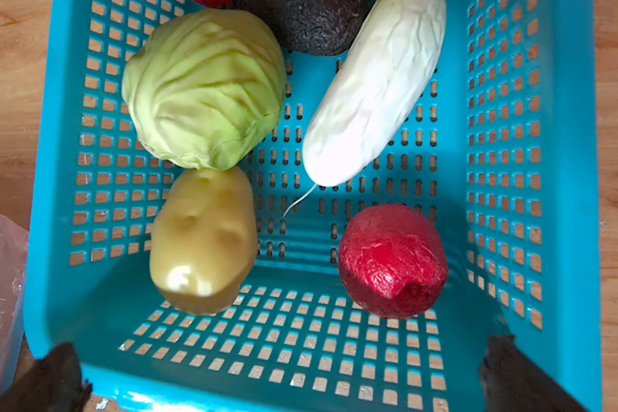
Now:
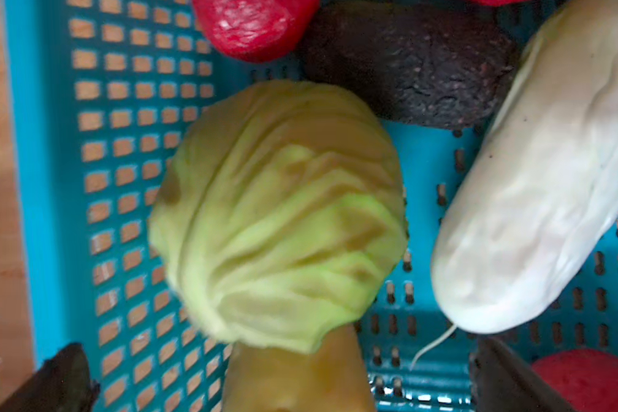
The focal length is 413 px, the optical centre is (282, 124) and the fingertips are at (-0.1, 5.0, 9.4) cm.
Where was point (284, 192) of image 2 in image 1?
[201, 44]
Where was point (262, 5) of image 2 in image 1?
out of view
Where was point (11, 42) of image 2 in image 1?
out of view
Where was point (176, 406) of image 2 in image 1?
[121, 219]
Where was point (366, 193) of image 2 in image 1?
[250, 57]
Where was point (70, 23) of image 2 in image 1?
out of view
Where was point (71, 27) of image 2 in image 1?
out of view
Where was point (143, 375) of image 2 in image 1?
[101, 201]
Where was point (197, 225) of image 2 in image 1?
[150, 65]
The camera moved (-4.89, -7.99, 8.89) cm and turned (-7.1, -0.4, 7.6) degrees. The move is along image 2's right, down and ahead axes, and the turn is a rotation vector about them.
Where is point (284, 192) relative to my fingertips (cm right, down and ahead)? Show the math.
Match in image 1: (201, 44)
Lens distortion: small
Corrected for the turn = (201, 44) rotated by (7.1, 0.4, -7.6) degrees = (188, 1)
Parallax in y = 1 - 192 = -191 px
Pixels from centre = 1 - 124 = -123 px
Depth = (focal length · move down - pixels from centre · move ahead) / parallax = (413 · (-7.99) - (-123) · 8.89) / (-191) = (-3299.87 - (-1093.47)) / (-191) = -2206.4 / (-191) = 11.6 cm
Right of the camera = (x - centre x) · depth / focal length = (284 - 282) · 11.6 / 413 = 0.1 cm
Down from the camera = (y - centre y) · depth / focal length = (192 - 124) · 11.6 / 413 = 1.9 cm
From the fingertips = (right, down, depth) - fingertips = (0.1, 1.9, 11.6) - (-0.1, 5.0, 9.4) = (0.2, -3.1, 2.2) cm
Between the fingers? no
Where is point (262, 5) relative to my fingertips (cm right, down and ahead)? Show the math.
Match in image 1: out of view, so can't triangulate
Depth by eye ≈ 16.7 cm
Right of the camera ≈ -0.8 cm
Down from the camera ≈ -4.5 cm
From the fingertips = (right, down, depth) - fingertips = (-0.8, -4.5, 16.7) - (-0.1, 5.0, 9.4) = (-0.7, -9.5, 7.3) cm
Between the fingers? no
